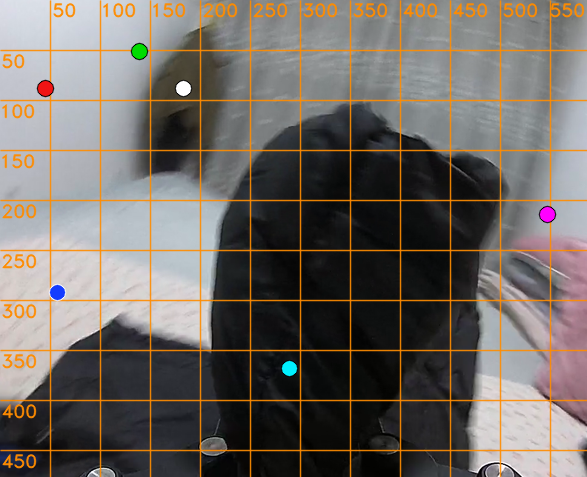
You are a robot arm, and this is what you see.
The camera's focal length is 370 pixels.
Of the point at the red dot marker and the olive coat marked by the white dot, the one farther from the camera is the olive coat marked by the white dot.
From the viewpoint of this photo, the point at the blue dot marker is 0.47 meters away.
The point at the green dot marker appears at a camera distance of 2.01 meters.
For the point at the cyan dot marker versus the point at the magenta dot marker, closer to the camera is the point at the cyan dot marker.
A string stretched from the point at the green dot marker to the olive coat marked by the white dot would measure 0.40 meters.
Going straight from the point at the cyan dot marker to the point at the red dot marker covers 1.96 meters.
